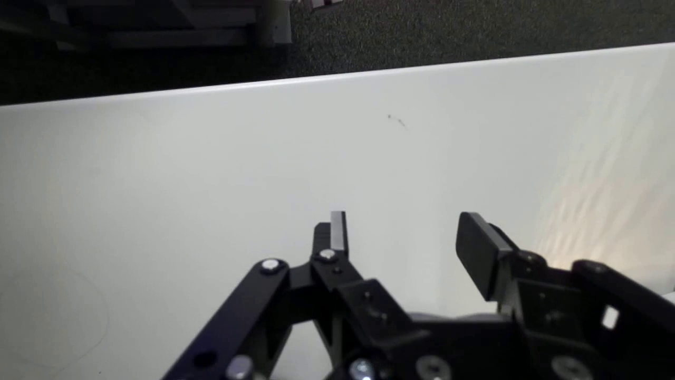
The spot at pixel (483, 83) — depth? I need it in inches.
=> 13.2
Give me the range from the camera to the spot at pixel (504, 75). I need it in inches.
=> 13.3
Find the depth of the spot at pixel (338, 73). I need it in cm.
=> 119.1
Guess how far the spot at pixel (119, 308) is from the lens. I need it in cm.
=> 31.2
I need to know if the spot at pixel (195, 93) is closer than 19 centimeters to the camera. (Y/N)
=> N.
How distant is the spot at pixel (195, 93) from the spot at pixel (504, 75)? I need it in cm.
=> 27.5
